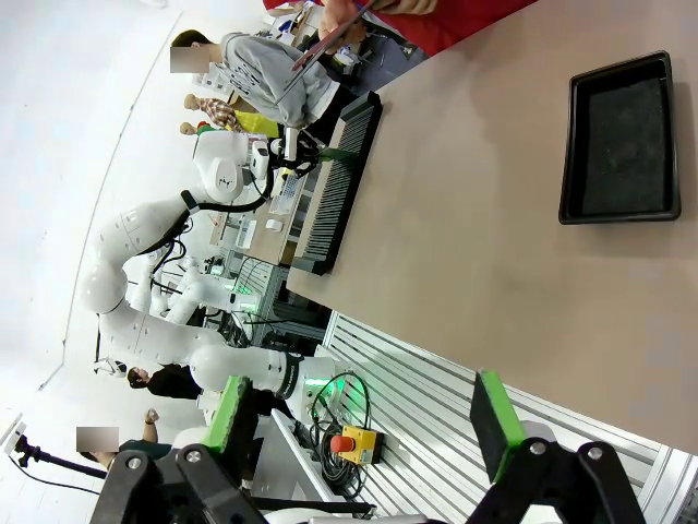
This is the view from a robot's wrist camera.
Q1. How far is it from the black tray at pixel column 618, row 135 over to the surface at column 131, row 37?
A1. ~227.6 inches

Q2. Please tell me the depth of the black tray at pixel column 618, row 135 as seen from the camera.
A2. ~12.9 inches

Q3. The surface at column 131, row 37 and the surface at column 312, row 228: which one is nearer to the camera?
A3. the surface at column 312, row 228

Q4. How far away from the viewer does the surface at column 75, row 255 sit?
A4. ~170.1 inches

Q5. Measured from the camera, is the surface at column 77, row 479 farther than the surface at column 611, row 175? Return a boolean.
A5. true

Q6. What distance is the surface at column 350, row 462 from the camera at?
A6. ~34.2 inches

Q7. Estimate depth: the surface at column 399, row 415.
A7. ~30.9 inches

Q8. How far does the surface at column 399, row 415 sit from the surface at column 611, row 175?
A8. ~24.7 inches

